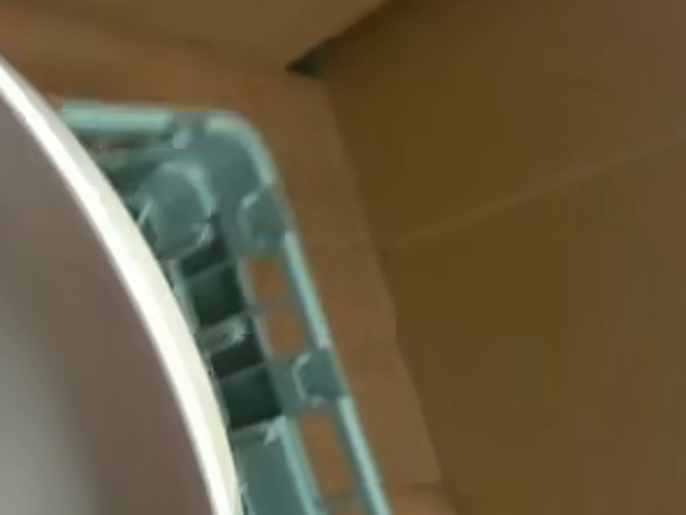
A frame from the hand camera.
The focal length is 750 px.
1. Estimate depth: the spot at pixel 137,430.
99 mm.
2. Could you tell me how far apart the spot at pixel 205,38 and the spot at pixel 462,488 really are?
376 mm.
3. Estimate the camera's range to the spot at pixel 40,465.
106 mm.
4. In this picture, how far from the camera is the spot at pixel 126,414?
99 mm.
